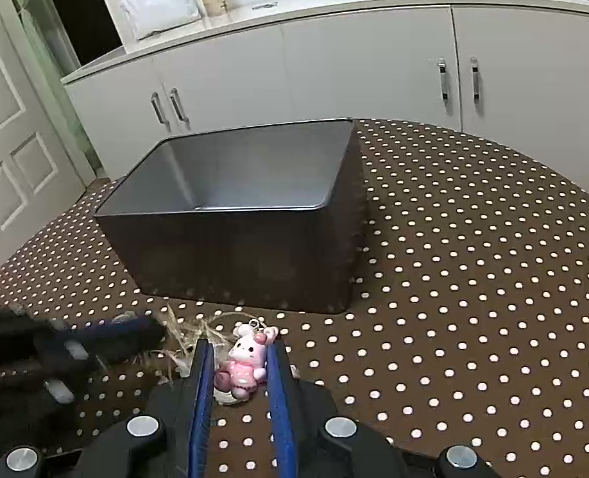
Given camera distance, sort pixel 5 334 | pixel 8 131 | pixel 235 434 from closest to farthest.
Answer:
pixel 5 334 → pixel 235 434 → pixel 8 131

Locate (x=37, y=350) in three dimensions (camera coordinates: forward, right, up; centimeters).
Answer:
(13.6, -10.6, -4.7)

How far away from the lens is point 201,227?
19.0cm

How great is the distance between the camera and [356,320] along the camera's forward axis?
0.653ft

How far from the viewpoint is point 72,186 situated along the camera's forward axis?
2.03m

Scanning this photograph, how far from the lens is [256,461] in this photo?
0.490 ft

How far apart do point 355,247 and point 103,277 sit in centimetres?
18.4

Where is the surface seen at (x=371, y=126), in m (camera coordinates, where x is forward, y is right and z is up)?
(0.364, 0.074, 0.106)

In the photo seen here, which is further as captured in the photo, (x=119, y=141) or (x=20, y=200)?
(x=20, y=200)

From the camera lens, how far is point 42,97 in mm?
1796

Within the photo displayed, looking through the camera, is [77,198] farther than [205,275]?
Yes

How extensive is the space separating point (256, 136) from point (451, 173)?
0.14 m

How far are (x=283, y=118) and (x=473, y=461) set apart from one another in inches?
37.08

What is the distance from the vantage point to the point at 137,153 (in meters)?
1.17

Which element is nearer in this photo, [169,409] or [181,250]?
[169,409]

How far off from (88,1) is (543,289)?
2.34 m

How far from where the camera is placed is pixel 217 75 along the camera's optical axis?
0.92m

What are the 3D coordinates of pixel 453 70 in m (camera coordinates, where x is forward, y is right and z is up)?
(0.736, 0.343, 0.351)

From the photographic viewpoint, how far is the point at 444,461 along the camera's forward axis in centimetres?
6.8

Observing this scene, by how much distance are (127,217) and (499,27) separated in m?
0.79

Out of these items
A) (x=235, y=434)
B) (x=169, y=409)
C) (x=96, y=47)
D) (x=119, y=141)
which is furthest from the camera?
(x=96, y=47)

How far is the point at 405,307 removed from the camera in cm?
19.8
